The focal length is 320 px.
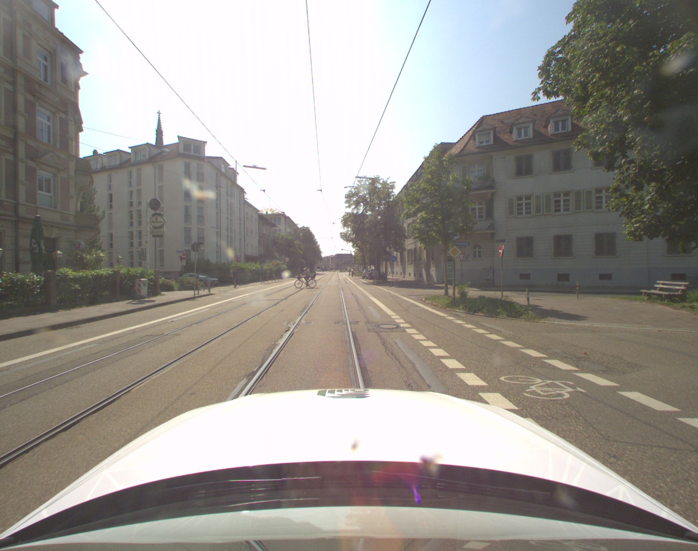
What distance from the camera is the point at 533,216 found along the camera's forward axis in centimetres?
2548

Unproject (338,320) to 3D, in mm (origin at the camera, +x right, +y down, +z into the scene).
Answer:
(-338, 1332, 9419)

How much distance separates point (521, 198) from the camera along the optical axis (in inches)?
1032

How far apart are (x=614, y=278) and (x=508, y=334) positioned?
2200 cm

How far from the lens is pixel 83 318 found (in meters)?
10.1

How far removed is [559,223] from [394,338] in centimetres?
2389

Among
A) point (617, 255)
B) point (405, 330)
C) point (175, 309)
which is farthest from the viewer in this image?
point (617, 255)

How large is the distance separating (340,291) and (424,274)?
14.6m

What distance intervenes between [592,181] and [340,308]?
76.0ft

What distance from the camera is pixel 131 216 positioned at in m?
40.6

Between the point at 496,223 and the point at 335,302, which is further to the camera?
the point at 496,223

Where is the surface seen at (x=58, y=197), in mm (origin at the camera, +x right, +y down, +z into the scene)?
(-17371, -4602, 18236)

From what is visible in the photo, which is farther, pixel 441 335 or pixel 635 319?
pixel 635 319

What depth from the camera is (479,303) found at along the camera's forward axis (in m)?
11.6

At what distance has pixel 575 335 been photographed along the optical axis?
24.8 feet

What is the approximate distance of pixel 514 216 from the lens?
2601cm

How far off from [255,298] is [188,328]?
8913 mm

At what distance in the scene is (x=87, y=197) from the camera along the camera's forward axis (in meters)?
28.5

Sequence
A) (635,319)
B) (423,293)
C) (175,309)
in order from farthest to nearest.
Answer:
(423,293) > (175,309) > (635,319)

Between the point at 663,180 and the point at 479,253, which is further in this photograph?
the point at 479,253

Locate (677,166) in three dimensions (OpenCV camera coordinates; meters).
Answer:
(8.28, -2.74, 8.23)

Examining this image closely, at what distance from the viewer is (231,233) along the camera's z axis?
48866mm

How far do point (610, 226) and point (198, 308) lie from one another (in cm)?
2771
